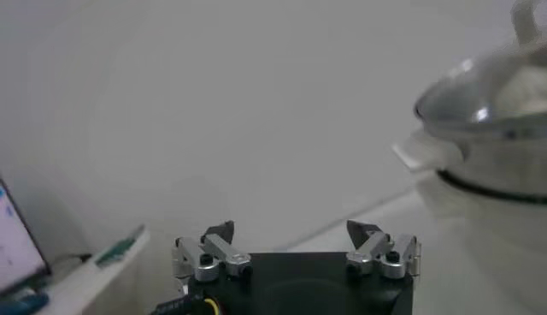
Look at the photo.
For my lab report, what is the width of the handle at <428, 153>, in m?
0.064 meters.
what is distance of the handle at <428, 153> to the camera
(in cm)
27.1 centimeters.
